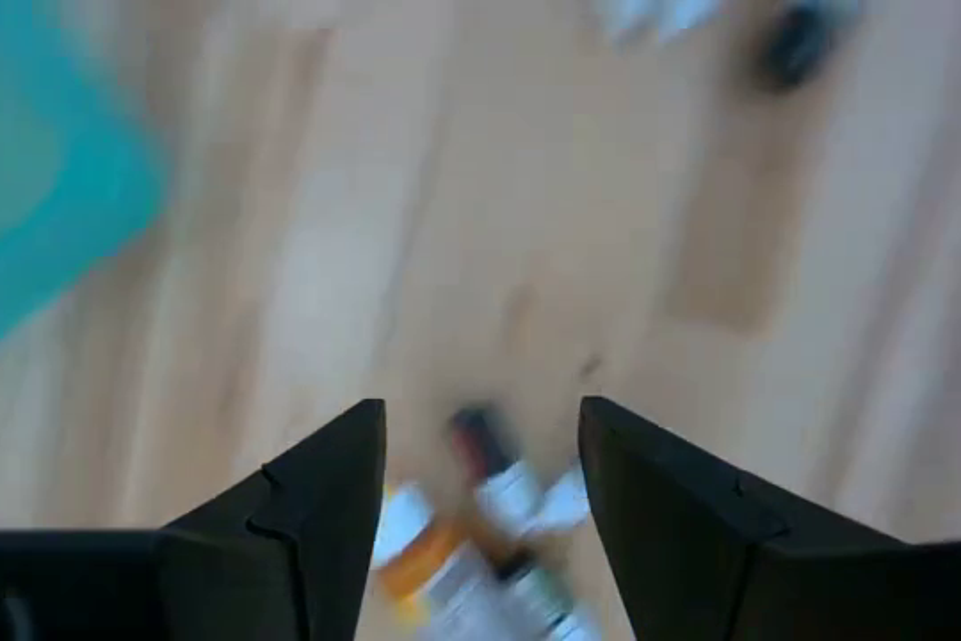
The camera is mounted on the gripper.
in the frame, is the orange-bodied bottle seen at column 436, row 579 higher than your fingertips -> No.
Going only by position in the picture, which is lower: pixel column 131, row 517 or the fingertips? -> Pixel column 131, row 517.
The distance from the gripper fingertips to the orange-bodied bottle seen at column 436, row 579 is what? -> Roughly 103 millimetres.
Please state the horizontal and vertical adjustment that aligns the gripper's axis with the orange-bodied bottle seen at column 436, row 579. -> Left by 9 millimetres, then down by 88 millimetres.
